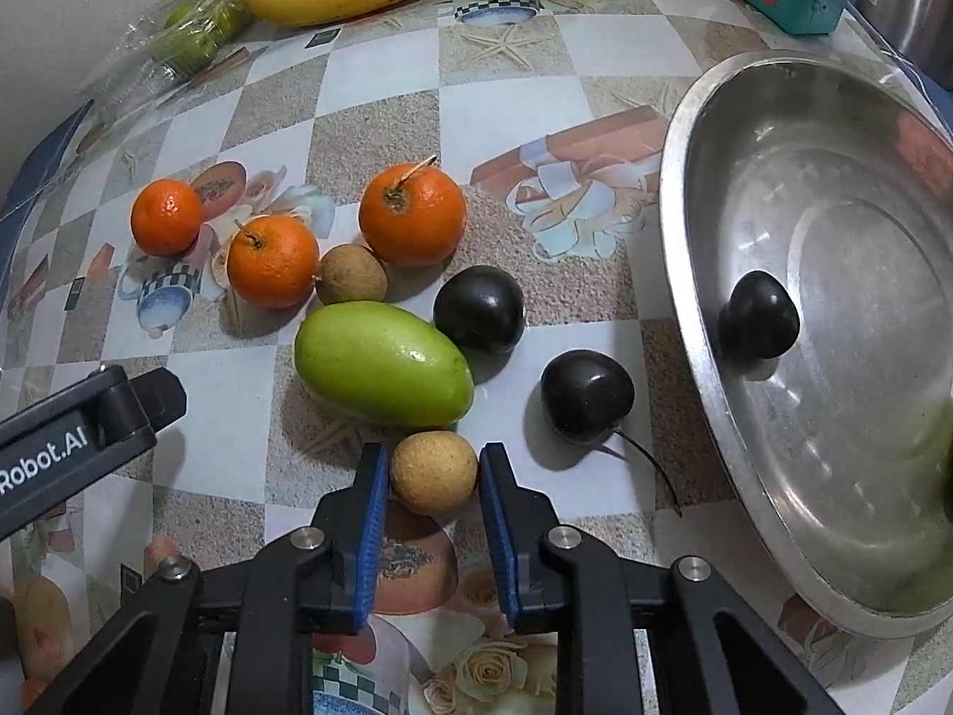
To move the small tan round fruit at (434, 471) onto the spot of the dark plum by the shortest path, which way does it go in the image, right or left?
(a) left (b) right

b

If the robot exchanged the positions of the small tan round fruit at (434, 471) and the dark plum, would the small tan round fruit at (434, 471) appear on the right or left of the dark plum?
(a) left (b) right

b

